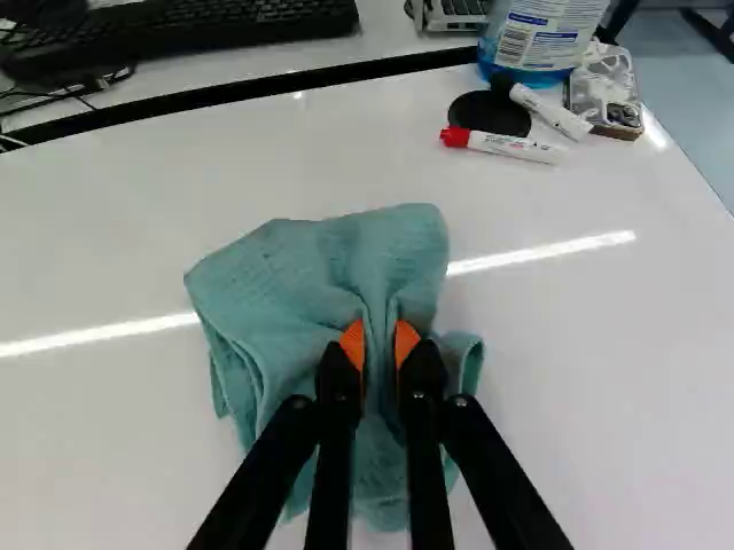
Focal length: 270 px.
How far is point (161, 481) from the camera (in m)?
0.178
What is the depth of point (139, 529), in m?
0.168
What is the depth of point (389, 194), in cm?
26.4
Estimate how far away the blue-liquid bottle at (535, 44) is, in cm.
27.2
